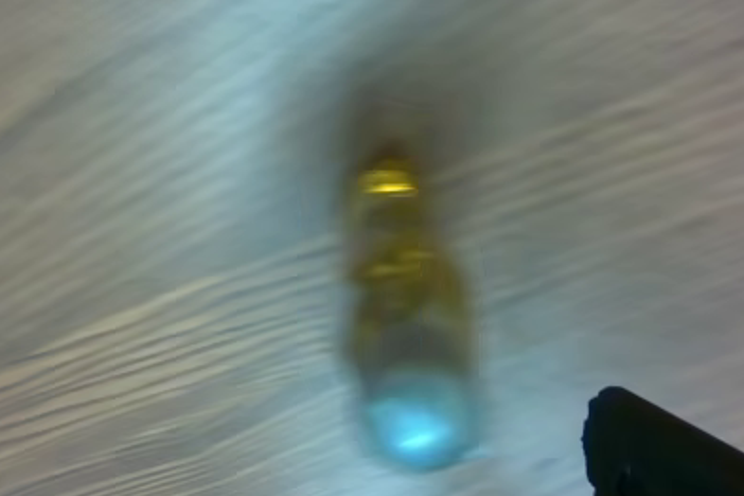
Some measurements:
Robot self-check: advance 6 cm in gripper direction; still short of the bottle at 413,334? yes
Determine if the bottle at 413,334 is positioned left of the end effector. no
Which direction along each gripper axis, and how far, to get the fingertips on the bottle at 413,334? 4.4 cm to the right, 7.0 cm down, 11.2 cm forward
